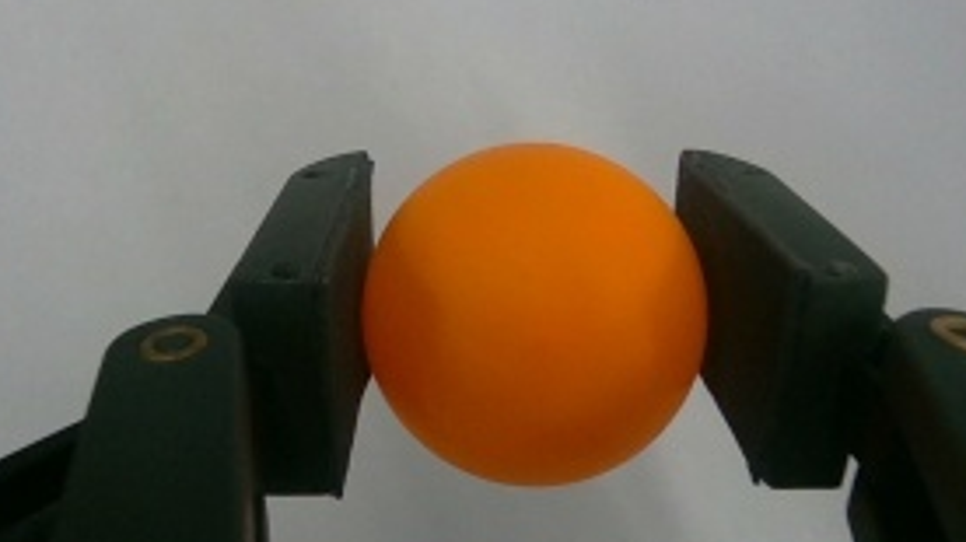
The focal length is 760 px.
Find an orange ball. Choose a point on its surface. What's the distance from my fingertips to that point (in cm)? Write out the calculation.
Where the fingertips would meet: pixel (531, 274), depth ≈ 11.2 cm
Orange ball: pixel (537, 277), depth ≈ 8.8 cm
Ahead = object depth - fingertip depth = 8.8 - 11.2 = -2.4 cm
Right of the fingertips ≈ -0.1 cm
Down from the fingertips ≈ -0.1 cm
Total distance = √(ahead² + right² + down²) = √((-2.4)² + (-0.1)² + (-0.1)²) = 2.4 cm
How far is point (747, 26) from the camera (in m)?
0.18
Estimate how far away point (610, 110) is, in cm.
18.3
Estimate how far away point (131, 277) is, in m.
0.20
